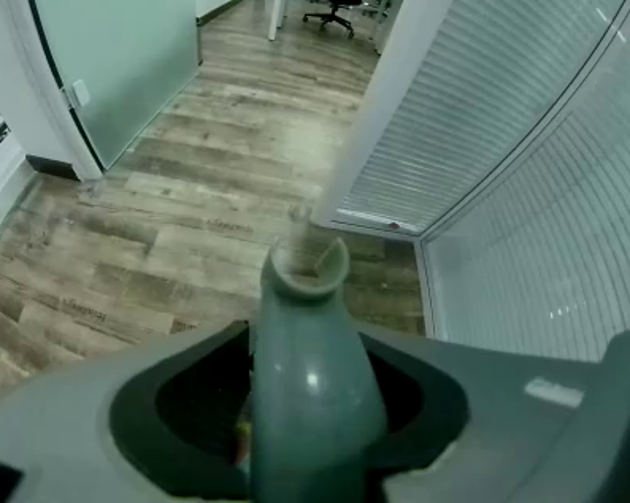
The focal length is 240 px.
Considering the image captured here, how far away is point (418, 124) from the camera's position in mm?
525

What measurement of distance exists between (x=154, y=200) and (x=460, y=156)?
1.061m

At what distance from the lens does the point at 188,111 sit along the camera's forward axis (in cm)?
102.2

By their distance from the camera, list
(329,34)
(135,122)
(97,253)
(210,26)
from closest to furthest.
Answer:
1. (97,253)
2. (135,122)
3. (210,26)
4. (329,34)

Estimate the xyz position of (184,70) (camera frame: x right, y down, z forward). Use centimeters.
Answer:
(-74.4, -104.0, 101.6)

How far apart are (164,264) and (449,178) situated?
0.973 meters

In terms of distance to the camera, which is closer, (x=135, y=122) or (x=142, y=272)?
(x=142, y=272)

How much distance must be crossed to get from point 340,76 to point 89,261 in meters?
1.996

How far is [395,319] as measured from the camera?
877 mm

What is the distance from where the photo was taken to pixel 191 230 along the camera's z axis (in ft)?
2.585

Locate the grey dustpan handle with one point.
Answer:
[308,327]

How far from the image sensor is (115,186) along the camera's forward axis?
0.753m

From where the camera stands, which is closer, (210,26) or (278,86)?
(278,86)

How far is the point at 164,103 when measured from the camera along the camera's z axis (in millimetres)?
972

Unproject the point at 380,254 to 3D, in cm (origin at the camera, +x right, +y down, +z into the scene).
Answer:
(26.2, 1.6, 97.3)

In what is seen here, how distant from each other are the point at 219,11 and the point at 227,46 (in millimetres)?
1150

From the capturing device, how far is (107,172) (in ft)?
2.496

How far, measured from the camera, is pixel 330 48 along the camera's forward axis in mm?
1874
